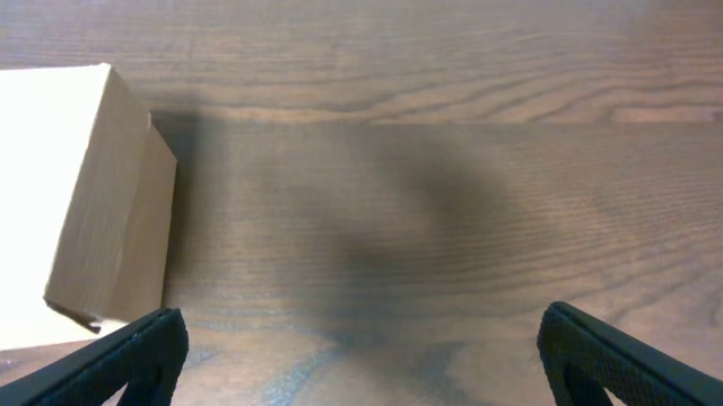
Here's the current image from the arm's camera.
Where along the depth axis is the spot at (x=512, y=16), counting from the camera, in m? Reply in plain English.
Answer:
The estimated depth of the spot at (x=512, y=16) from the camera is 0.395 m.
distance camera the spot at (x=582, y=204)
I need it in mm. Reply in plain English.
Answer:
From where the picture was taken, the spot at (x=582, y=204) is about 292 mm away.
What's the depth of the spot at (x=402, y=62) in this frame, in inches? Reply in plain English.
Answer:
The spot at (x=402, y=62) appears at a camera distance of 14.0 in.
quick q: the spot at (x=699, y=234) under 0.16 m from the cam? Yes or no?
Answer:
No
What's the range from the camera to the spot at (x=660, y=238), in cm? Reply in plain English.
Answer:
Looking through the camera, the spot at (x=660, y=238) is about 28.1 cm away.
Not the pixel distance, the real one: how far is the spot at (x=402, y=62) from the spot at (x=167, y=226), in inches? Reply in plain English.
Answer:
The direct distance between the spot at (x=402, y=62) and the spot at (x=167, y=226) works out to 10.0 in.
